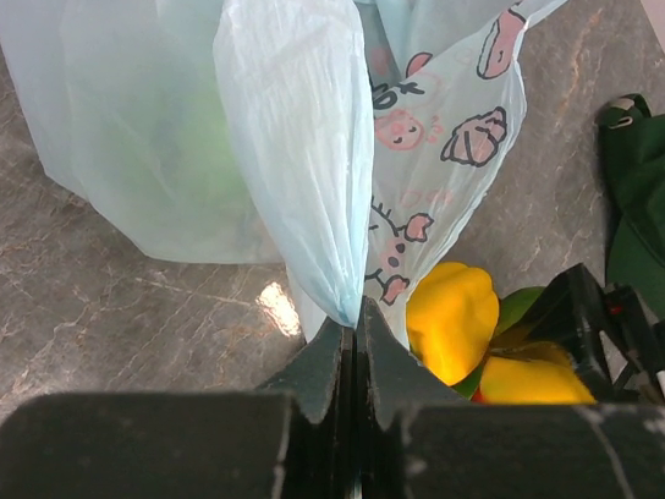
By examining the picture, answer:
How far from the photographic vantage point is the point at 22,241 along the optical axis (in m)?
0.290

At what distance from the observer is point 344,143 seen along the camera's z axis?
0.429 ft

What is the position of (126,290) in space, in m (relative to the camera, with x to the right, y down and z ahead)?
(-0.130, 0.026, 0.311)

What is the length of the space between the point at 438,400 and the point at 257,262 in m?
0.277

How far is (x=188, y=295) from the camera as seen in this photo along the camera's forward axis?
326 mm

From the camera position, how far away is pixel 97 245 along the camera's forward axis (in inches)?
12.06

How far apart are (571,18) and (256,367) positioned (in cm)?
50.5

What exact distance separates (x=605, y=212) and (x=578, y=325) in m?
0.336

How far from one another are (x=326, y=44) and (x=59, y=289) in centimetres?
24.1

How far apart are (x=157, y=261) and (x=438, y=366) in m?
0.198

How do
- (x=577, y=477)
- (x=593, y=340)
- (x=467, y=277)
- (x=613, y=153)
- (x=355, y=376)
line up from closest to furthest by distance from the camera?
(x=577, y=477)
(x=355, y=376)
(x=593, y=340)
(x=467, y=277)
(x=613, y=153)

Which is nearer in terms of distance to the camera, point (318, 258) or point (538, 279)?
point (318, 258)

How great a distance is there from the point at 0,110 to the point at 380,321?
0.930 feet

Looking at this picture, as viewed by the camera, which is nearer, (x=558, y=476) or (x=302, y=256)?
(x=558, y=476)

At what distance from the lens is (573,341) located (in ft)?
0.809

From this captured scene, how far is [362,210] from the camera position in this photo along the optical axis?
0.129 m

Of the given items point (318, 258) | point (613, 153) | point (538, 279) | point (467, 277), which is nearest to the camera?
point (318, 258)

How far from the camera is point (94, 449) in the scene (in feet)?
0.107

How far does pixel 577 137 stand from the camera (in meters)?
0.507

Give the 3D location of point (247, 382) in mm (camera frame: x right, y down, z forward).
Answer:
(-59, 93, 338)

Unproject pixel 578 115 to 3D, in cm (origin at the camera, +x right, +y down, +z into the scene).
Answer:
(27.3, -14.8, 51.2)

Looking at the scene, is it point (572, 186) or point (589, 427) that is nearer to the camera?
point (589, 427)

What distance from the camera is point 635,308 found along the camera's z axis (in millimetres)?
259
